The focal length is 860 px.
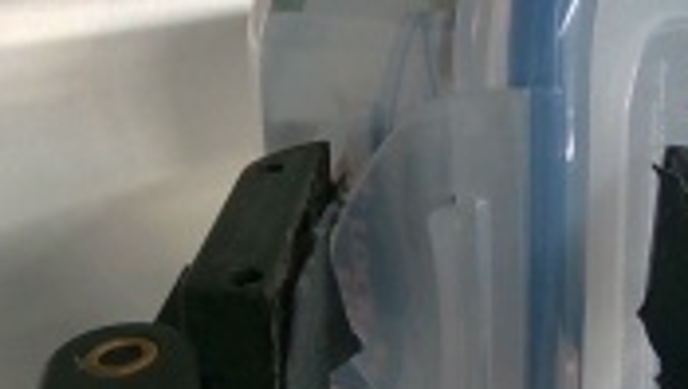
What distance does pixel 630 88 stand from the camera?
0.10 meters

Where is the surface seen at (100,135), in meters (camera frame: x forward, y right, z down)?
(0.144, -0.040, -0.010)

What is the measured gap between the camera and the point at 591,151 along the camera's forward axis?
0.292 ft

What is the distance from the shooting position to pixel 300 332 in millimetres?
84

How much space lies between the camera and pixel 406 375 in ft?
0.33

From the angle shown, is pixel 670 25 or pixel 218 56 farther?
pixel 218 56

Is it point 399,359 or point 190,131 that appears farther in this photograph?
point 190,131

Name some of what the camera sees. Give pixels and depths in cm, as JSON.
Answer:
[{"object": "container", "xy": [607, 49], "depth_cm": 9.2}]

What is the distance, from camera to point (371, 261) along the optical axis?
0.10 m

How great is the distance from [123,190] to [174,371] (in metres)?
0.08

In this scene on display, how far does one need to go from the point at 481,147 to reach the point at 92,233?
0.238 feet

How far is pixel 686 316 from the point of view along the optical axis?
89mm

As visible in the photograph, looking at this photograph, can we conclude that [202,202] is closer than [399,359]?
No

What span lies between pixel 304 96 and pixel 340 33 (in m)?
0.01

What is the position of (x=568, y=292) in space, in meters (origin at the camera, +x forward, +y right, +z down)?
(0.087, 0.023, 0.010)

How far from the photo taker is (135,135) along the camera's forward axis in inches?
5.82

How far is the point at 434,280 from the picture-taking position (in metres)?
0.09

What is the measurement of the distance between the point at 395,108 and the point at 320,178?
0.039ft
